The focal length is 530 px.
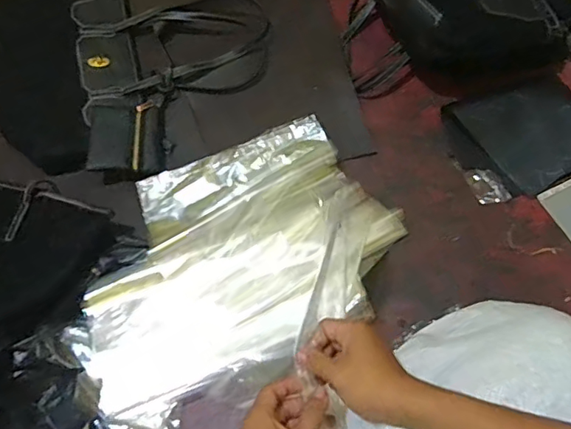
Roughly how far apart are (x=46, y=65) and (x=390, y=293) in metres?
0.698

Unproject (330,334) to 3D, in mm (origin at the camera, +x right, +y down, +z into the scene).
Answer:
(47, 119, 536)

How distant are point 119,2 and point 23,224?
51.0cm

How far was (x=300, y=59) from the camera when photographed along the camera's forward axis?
0.924 m

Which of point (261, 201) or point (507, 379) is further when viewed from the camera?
point (261, 201)

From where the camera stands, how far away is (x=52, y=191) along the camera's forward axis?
0.802 m

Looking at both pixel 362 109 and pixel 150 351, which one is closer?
pixel 150 351

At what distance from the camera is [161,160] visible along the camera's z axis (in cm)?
88.8

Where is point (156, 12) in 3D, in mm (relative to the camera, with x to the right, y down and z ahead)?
(-245, -388, 1000)

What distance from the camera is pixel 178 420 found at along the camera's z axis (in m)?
0.714

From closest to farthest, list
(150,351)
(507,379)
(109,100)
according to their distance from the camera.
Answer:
(507,379), (150,351), (109,100)

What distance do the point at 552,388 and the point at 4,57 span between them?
36.95 inches

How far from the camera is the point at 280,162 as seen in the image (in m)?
0.803

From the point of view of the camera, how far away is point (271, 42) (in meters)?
0.944

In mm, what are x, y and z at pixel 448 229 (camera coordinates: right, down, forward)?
(248, 22, 784)

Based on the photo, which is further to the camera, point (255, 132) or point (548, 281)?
point (255, 132)

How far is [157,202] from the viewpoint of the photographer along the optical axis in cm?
85.6

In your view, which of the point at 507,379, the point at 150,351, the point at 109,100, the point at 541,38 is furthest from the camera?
the point at 109,100

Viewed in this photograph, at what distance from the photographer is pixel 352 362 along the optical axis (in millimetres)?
493

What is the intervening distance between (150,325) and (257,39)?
0.530 meters

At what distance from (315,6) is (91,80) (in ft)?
1.412

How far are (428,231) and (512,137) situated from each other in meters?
0.218

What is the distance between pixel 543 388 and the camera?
49.9 cm
